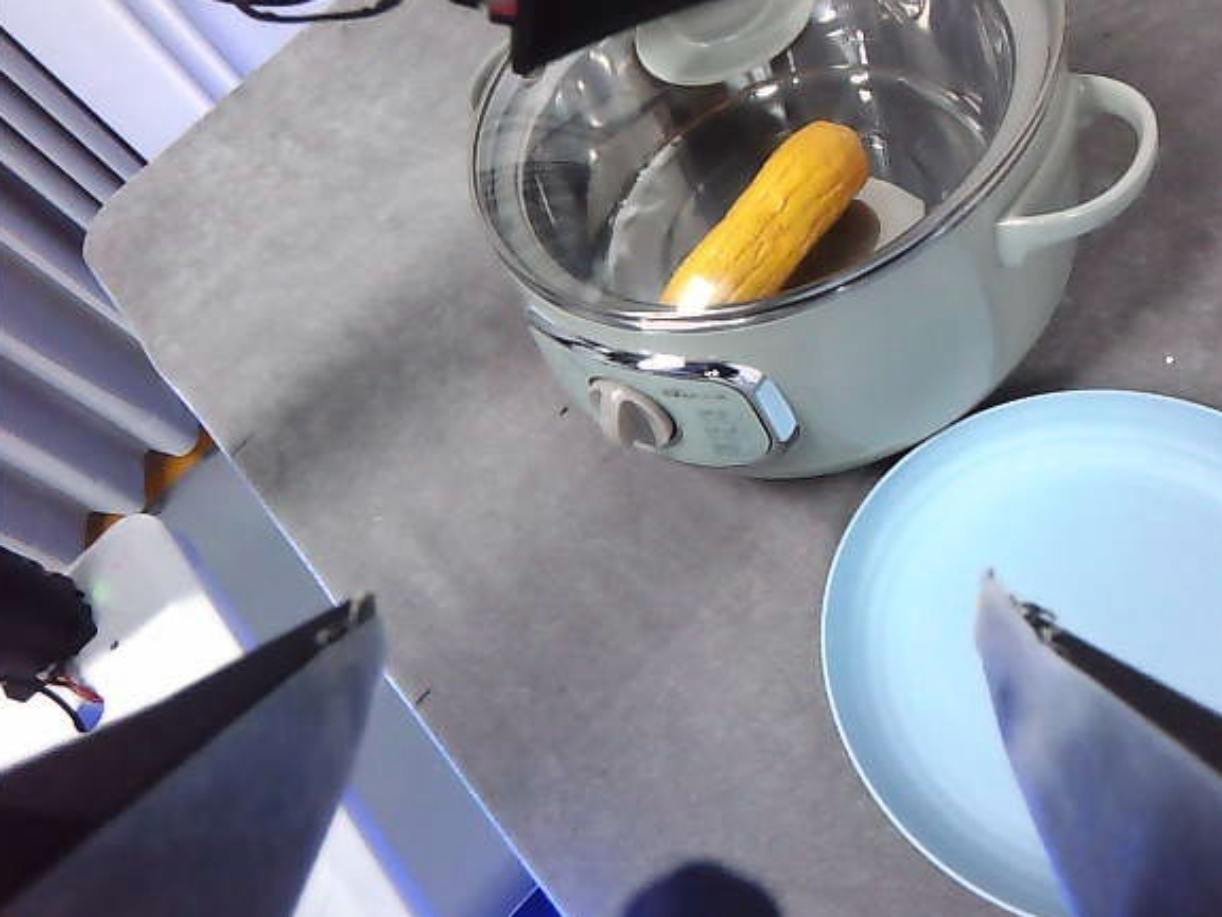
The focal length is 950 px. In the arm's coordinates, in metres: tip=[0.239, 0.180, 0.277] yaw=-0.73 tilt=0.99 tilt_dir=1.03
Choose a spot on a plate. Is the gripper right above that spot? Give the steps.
Plate: at (1176, 533)
Going straight down, the gripper lands at: (884, 903)
Gap right in the image: about 0.127 m
Gap up in the image: about 0.122 m
Image right, in the arm's axes = (cos(yaw), sin(yaw)) = (cos(-0.73), sin(-0.73)) = (0.745, -0.667)
Image up, in the arm's axes = (-sin(yaw), cos(yaw)) = (0.667, 0.745)
Move = gap right * image right + gap up * image up = 0.127 * (0.745, -0.667) + 0.122 * (0.667, 0.745) = (0.176, 0.006) m
Target = tip + move = (0.239, 0.180) + (0.176, 0.006) = (0.415, 0.186) m
Distance to move = sqrt(0.176^2 + 0.006^2) = 0.176 m
Lined up (within 0.02 m)? 0.176 >= 0.02, so no
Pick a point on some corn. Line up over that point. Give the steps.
Corn: at (794, 198)
Going straight down, the gripper lands at: (884, 903)
Gap right in the image: about 0.002 m
Gap up in the image: about 0.257 m
Image right, in the arm's axes = (cos(yaw), sin(yaw)) = (cos(-0.73), sin(-0.73)) = (0.745, -0.667)
Image up, in the arm's axes = (-sin(yaw), cos(yaw)) = (0.667, 0.745)
Move = gap right * image right + gap up * image up = 0.002 * (0.745, -0.667) + 0.257 * (0.667, 0.745) = (0.173, 0.190) m
Target = tip + move = (0.239, 0.180) + (0.173, 0.190) = (0.412, 0.370) m
Distance to move = sqrt(0.173^2 + 0.190^2) = 0.257 m
Lined up before moving (within 0.02 m)? 0.257 >= 0.02, so no
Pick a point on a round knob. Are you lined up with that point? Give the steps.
Round knob: at (635, 421)
Going straight down, the gripper lands at: (884, 903)
Gap right in the image: about -0.071 m
Gap up in the image: about 0.165 m
Image right, in the arm's axes = (cos(yaw), sin(yaw)) = (cos(-0.73), sin(-0.73)) = (0.745, -0.667)
Image up, in the arm's axes = (-sin(yaw), cos(yaw)) = (0.667, 0.745)
Move = gap right * image right + gap up * image up = -0.071 * (0.745, -0.667) + 0.165 * (0.667, 0.745) = (0.057, 0.170) m
Target = tip + move = (0.239, 0.180) + (0.057, 0.170) = (0.296, 0.350) m
Distance to move = sqrt(0.057^2 + 0.170^2) = 0.179 m
Lined up (within 0.02 m)? 0.179 >= 0.02, so no
